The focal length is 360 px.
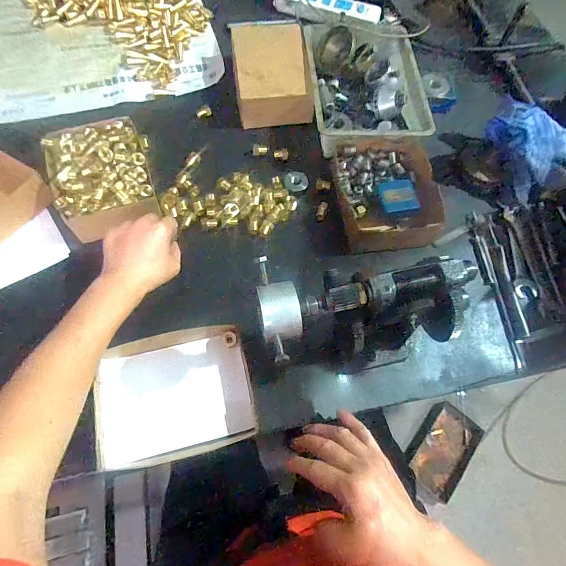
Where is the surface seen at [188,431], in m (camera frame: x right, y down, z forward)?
(-0.102, 0.161, 0.390)

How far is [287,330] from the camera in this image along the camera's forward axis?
0.282 m

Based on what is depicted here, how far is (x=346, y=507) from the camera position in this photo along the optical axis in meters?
0.303

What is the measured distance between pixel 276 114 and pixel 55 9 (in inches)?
19.14

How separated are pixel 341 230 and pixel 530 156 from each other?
0.293 metres

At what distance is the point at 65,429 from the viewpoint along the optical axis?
11.60 inches

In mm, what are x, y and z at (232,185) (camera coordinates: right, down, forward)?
(-75, -145, 537)

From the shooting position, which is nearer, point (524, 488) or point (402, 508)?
point (402, 508)

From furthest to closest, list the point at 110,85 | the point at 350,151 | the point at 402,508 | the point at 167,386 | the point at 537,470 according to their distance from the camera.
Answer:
the point at 537,470
the point at 110,85
the point at 350,151
the point at 167,386
the point at 402,508

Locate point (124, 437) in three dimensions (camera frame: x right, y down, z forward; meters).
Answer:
(-0.165, 0.162, 0.377)

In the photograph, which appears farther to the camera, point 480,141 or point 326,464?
point 480,141

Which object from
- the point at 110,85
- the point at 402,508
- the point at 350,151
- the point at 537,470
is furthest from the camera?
the point at 537,470

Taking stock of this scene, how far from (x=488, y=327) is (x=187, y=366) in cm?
39.5

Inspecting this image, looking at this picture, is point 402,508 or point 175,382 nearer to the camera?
point 402,508

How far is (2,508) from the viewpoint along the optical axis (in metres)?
0.230

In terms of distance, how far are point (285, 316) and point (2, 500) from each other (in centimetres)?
22.0

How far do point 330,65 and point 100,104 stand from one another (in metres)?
0.404

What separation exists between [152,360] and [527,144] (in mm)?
583

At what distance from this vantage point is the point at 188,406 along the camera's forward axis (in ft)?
1.316

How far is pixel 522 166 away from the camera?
1.728 feet

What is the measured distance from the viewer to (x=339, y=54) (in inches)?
24.99

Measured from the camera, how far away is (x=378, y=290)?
1.000 feet

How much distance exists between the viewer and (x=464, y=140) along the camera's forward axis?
0.578 metres
